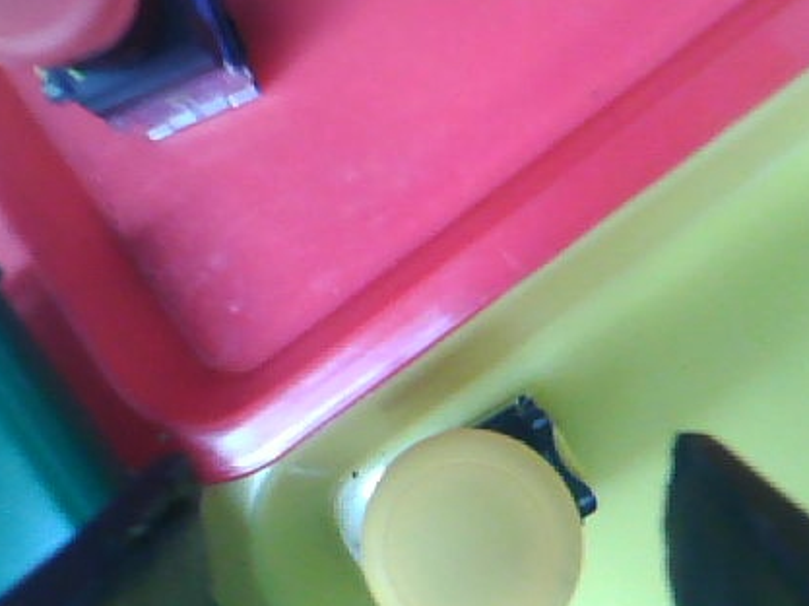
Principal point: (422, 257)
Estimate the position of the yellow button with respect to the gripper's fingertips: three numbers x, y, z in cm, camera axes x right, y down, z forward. 0.6, 1.5, 4.6
